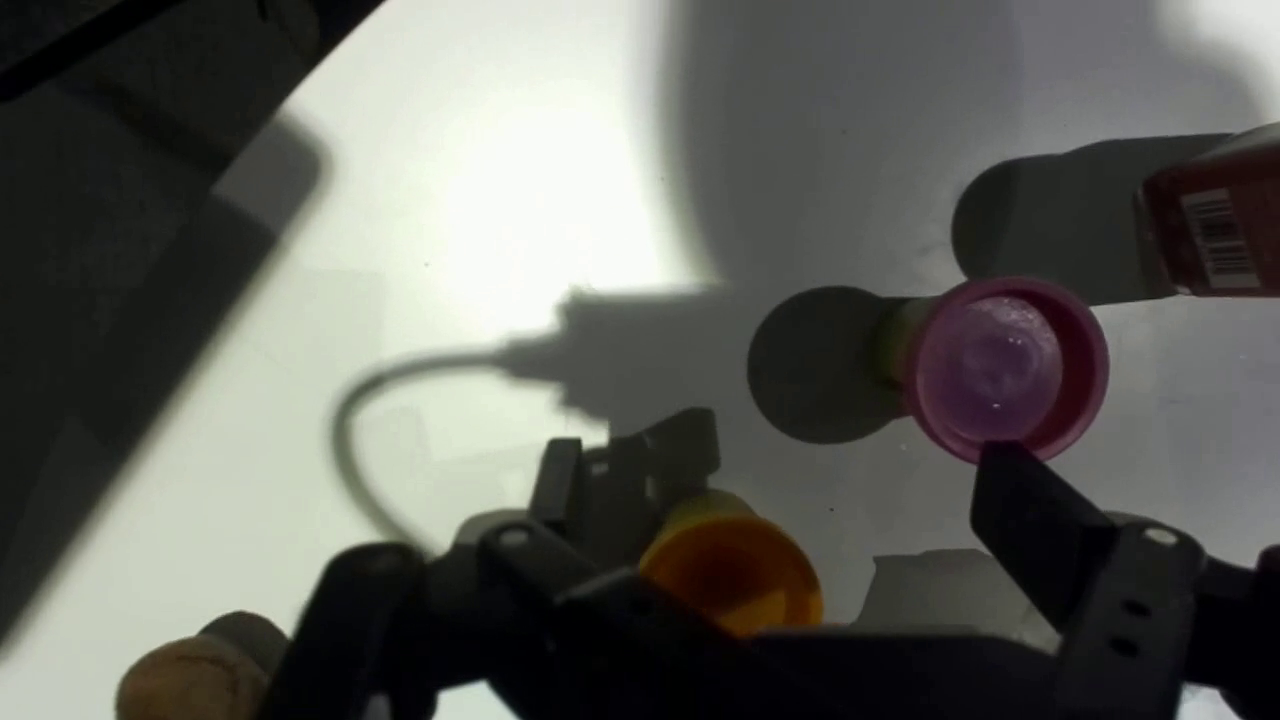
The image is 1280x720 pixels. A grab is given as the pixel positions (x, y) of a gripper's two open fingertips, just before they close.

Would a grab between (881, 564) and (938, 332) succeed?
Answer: No

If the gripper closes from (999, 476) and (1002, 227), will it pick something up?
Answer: Yes

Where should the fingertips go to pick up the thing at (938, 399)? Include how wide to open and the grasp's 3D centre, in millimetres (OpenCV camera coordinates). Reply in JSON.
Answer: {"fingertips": [[927, 473], [990, 239]], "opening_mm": 71, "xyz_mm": [93, -2, 216]}

